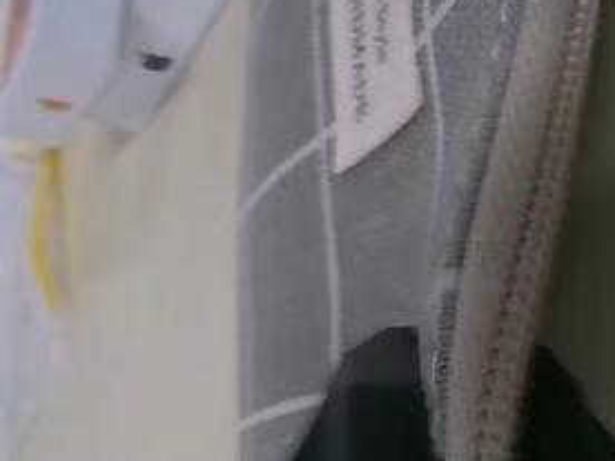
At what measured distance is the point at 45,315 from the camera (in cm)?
47.5

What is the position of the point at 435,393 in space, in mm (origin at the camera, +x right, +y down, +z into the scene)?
(11, 14, 72)

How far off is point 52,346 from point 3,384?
0.509ft

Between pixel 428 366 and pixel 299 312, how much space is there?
0.192ft

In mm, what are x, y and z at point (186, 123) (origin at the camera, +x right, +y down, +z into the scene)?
(-40, -35, 301)

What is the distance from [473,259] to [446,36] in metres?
0.043

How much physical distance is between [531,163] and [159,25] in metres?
0.230

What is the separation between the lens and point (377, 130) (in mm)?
125

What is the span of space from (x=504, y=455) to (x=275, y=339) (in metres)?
0.075

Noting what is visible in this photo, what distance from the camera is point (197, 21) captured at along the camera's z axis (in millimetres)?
292

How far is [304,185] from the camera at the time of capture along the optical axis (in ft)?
0.465

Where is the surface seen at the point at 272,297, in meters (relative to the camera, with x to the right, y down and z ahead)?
(-0.005, 0.011, 0.141)

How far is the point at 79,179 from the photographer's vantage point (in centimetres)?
44.2

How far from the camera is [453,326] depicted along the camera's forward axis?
73mm

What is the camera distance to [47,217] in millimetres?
469

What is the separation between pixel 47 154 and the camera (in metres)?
0.493

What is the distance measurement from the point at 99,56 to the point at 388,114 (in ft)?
0.581

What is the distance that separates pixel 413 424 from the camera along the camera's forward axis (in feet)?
0.230
